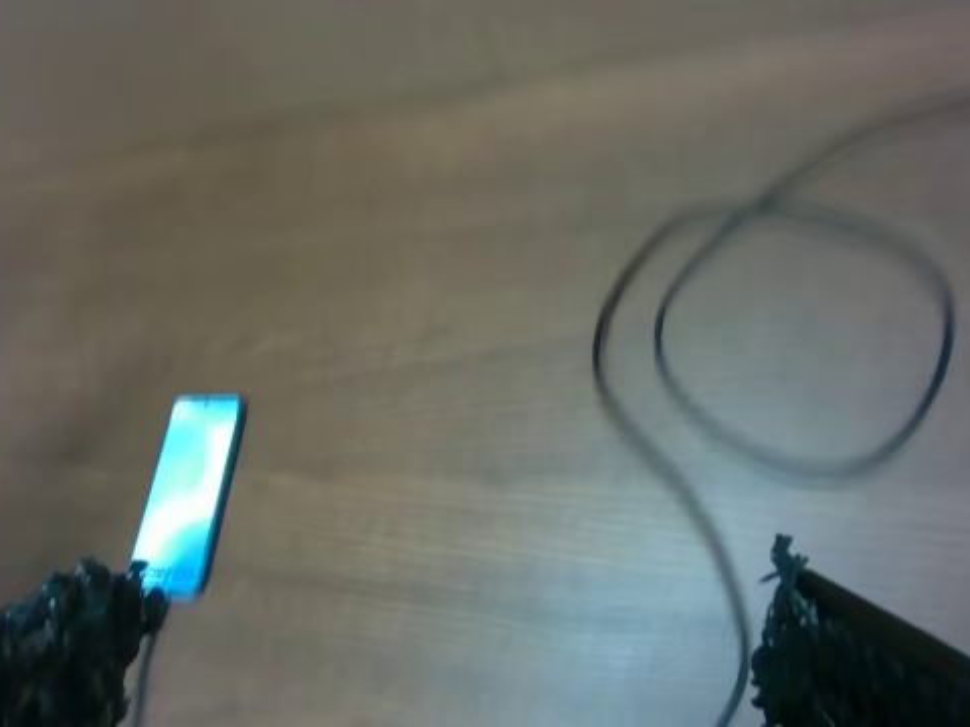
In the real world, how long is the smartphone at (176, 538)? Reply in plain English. It measures roughly 161 millimeters.
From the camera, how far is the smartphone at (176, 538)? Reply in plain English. About 517 millimeters from the camera.
